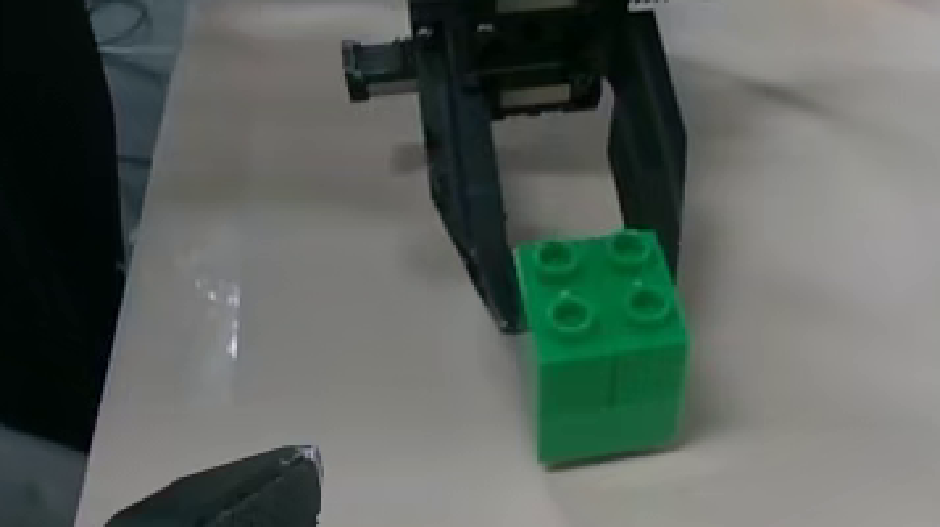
> For a two-finger grasp, how wide is the green cube at [604, 312], in inches? Leave out the unit.
1.2
> Along whichever side is longest, how long is the green cube at [604, 312], in inches? Leave out the unit.
1.8
> What distance is the green cube at [604, 312] from the camera at, in inches? Leave out the unit.
8.1
